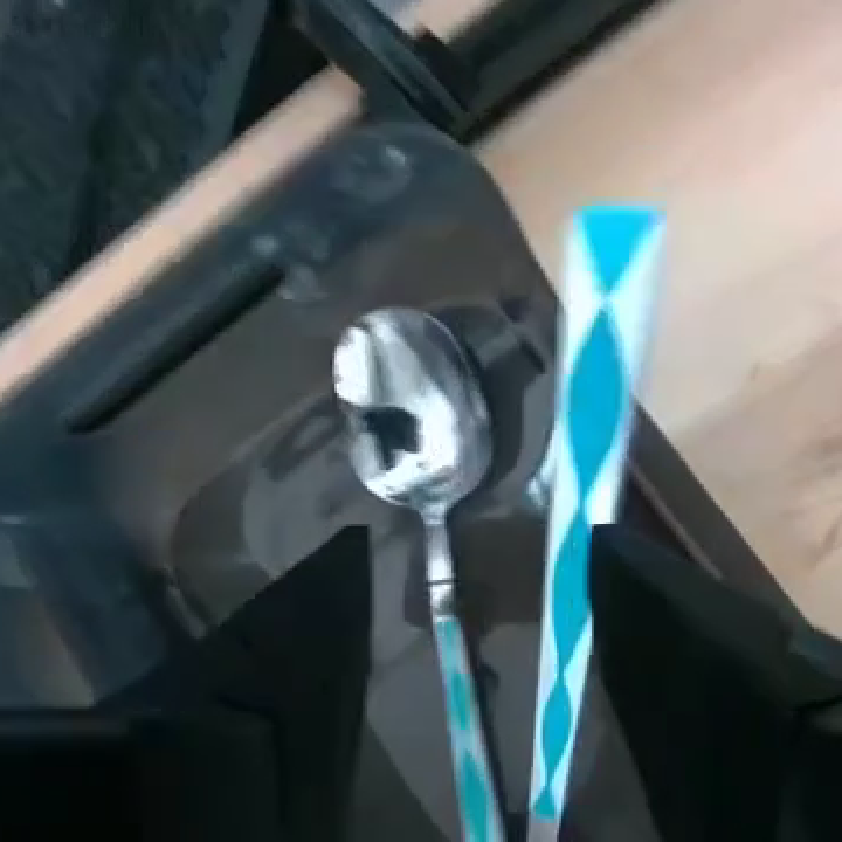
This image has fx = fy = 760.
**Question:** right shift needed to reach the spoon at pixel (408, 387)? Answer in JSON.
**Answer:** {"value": false}

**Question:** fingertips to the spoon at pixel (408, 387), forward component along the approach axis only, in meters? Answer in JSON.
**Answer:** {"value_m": 0.079}

